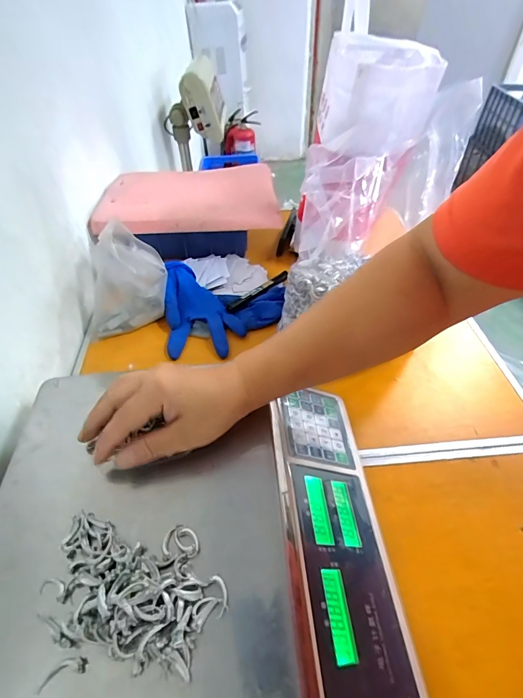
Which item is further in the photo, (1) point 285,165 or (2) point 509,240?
(1) point 285,165

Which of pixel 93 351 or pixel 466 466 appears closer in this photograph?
pixel 466 466

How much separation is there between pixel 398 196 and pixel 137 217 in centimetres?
40.6

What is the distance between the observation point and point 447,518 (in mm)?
369

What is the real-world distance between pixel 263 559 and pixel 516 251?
10.30 inches

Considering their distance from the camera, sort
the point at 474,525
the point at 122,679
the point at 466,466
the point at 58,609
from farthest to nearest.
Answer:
the point at 466,466
the point at 474,525
the point at 58,609
the point at 122,679

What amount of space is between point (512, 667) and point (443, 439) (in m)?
0.20

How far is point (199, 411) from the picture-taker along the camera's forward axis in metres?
0.28

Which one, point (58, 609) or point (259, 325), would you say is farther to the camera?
point (259, 325)

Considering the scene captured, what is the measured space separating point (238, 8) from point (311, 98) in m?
0.75

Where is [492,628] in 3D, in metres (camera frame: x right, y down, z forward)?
(0.200, 0.241, 0.310)

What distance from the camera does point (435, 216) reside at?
0.27 m

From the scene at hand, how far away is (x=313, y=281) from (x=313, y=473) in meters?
0.21

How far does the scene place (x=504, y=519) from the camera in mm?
367

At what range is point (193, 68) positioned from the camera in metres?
0.95

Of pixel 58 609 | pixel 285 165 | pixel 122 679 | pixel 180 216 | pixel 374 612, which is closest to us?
pixel 122 679

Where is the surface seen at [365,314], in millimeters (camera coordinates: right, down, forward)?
(82, -27, 283)

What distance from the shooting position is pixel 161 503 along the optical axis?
277 mm

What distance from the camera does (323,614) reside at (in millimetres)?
253

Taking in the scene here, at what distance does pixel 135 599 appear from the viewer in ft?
0.70

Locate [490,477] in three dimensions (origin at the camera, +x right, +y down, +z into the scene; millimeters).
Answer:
(252, 141, 394)

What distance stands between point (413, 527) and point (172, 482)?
251 millimetres

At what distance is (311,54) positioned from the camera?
176.6 cm
